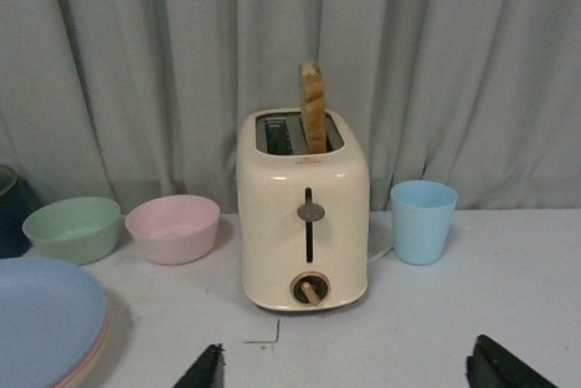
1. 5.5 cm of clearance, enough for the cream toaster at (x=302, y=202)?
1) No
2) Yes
1)
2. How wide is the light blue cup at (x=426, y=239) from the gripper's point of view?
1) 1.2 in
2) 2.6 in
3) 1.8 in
2)
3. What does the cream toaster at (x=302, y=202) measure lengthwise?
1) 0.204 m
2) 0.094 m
1)
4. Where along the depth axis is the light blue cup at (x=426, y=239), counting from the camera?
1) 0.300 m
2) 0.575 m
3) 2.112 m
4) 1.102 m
2)
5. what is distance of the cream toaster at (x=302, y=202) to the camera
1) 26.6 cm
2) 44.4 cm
2)
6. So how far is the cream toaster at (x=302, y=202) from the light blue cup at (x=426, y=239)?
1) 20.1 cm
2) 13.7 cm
1)
